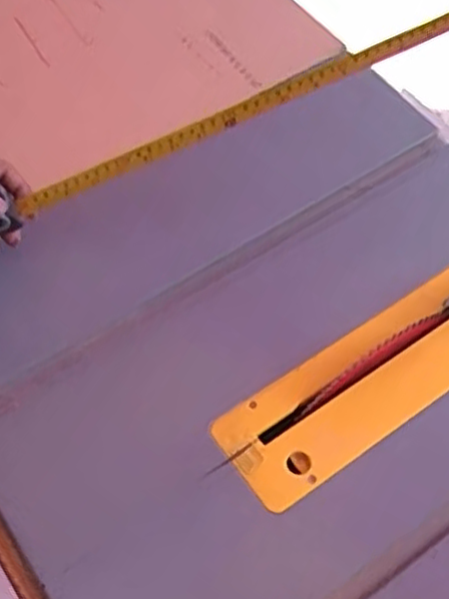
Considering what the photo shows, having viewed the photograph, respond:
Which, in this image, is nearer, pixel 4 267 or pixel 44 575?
pixel 44 575

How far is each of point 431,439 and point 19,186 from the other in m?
0.418

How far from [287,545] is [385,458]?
0.110 m

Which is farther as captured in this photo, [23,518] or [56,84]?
[56,84]

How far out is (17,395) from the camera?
2.000 feet

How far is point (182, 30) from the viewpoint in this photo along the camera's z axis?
2.760ft

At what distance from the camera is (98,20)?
0.859 m

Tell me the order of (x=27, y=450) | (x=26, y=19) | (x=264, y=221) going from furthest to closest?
(x=26, y=19) > (x=264, y=221) > (x=27, y=450)

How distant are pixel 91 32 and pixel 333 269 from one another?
41.9 centimetres

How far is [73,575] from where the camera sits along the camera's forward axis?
516 mm

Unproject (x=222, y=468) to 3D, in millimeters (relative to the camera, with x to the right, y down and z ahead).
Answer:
(-1, 137, 557)

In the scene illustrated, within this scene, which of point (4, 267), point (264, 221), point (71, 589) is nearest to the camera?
point (71, 589)

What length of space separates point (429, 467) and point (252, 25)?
562 mm

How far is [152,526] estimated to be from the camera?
539mm

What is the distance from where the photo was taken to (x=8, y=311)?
66.0 centimetres

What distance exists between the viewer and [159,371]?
0.619 meters

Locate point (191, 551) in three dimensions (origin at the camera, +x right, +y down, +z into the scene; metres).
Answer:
(-0.025, 0.196, 0.532)

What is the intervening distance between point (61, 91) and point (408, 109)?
1.276 feet

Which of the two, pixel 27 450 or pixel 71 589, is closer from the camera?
pixel 71 589

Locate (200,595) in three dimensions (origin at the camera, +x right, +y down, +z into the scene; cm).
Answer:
(-1.8, 22.6, 51.8)

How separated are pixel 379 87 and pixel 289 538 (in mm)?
533

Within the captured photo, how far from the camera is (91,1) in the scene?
0.871m

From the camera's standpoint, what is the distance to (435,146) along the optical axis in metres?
0.746
